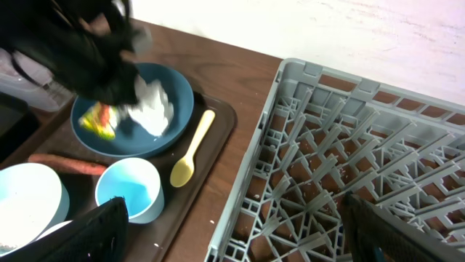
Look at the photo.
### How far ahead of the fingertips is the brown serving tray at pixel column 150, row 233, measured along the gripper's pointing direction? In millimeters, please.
172 mm

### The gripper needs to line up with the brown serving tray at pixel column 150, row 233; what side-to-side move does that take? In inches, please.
left: 4.5 in

